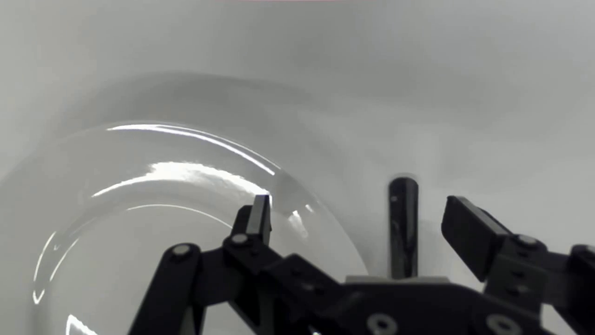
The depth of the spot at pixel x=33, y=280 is 8.1 inches.
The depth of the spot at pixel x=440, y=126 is 6.8 inches.
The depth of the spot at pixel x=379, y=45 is 6.8 inches.
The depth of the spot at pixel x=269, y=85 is 7.2 inches.
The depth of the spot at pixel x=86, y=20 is 7.6 inches.
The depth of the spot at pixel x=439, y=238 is 7.0 inches.
